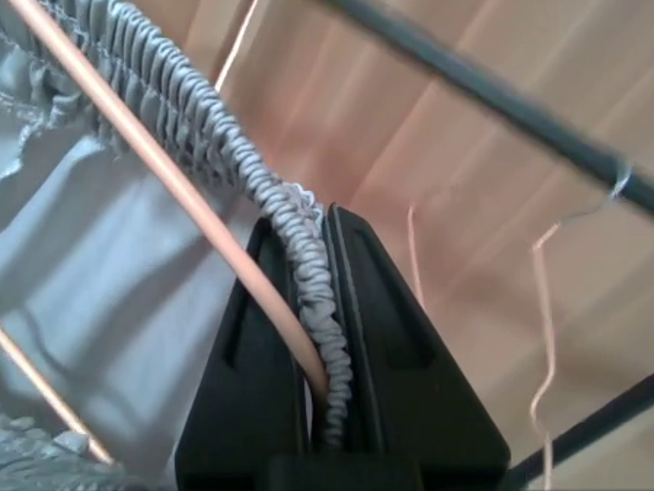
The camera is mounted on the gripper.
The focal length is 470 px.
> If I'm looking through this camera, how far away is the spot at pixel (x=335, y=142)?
65 cm
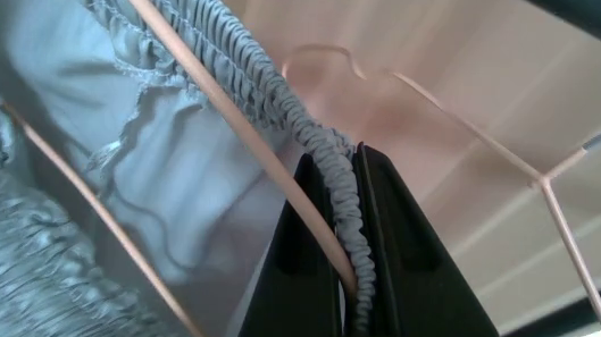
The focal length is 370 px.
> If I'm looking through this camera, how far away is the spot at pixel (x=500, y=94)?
49 cm
